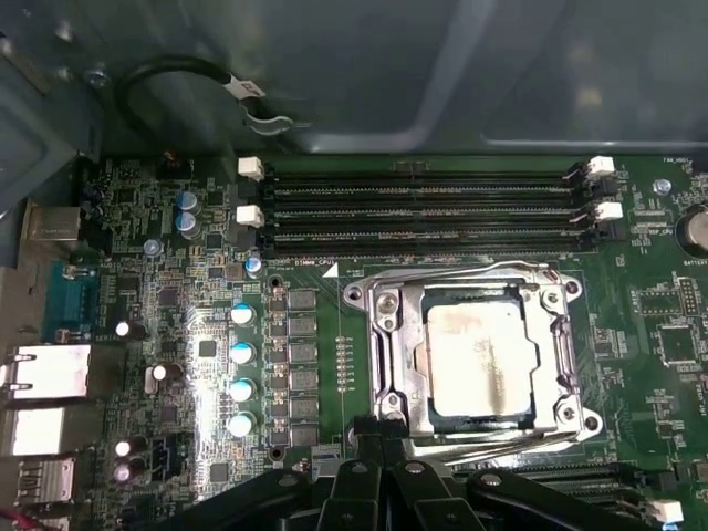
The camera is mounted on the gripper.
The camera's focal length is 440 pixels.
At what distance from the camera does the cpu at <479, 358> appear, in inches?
6.8 inches
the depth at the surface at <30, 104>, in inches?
4.6 inches
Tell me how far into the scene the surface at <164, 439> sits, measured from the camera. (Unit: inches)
6.2 inches
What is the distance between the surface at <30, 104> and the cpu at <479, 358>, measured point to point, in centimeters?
16.9 centimeters
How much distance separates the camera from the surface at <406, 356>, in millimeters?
174 millimeters
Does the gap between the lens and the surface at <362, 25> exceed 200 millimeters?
No
